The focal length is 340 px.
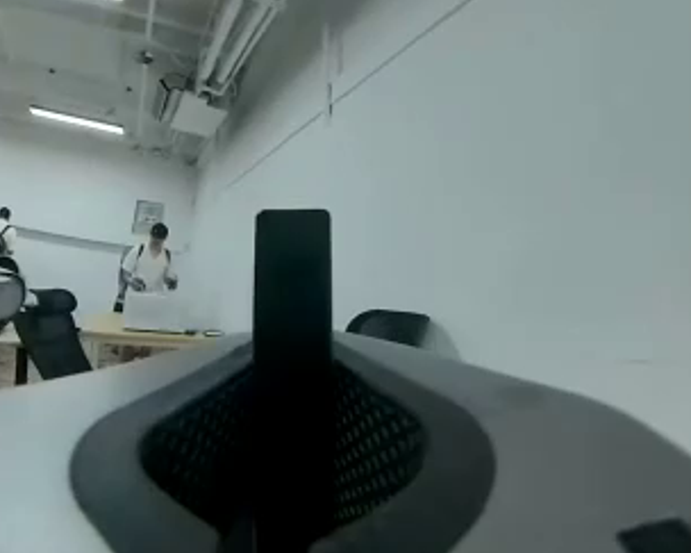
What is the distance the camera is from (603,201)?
25.69 inches

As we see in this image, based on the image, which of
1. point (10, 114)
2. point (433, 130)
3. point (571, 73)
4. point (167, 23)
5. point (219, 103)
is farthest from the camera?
point (10, 114)

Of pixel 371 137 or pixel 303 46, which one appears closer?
pixel 371 137

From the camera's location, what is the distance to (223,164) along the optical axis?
3652 millimetres

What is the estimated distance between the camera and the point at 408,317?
1110 mm

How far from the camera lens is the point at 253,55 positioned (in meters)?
2.94

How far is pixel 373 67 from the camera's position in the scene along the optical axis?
1.31 m

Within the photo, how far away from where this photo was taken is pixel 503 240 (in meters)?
0.87

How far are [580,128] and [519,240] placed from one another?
0.30 meters

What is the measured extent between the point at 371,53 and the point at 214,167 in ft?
11.06

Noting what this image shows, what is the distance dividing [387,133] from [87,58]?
3.78 metres

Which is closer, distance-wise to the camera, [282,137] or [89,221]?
[282,137]

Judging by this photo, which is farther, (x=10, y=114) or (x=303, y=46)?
(x=10, y=114)

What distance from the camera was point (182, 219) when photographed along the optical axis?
528.8 centimetres

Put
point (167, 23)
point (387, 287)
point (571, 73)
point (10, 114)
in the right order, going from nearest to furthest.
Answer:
point (571, 73)
point (387, 287)
point (167, 23)
point (10, 114)

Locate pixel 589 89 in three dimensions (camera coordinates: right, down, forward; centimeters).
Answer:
(57.2, -37.3, 63.3)

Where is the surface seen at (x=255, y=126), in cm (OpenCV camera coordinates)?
(-77.7, -128.8, 273.0)

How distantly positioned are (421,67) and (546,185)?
2.139ft

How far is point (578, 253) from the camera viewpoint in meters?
0.71

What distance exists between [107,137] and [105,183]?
737mm

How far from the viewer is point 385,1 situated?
124.1 cm

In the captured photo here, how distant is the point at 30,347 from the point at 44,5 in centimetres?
291.2

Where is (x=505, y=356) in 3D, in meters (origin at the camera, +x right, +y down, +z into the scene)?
(0.397, 0.210, 0.874)
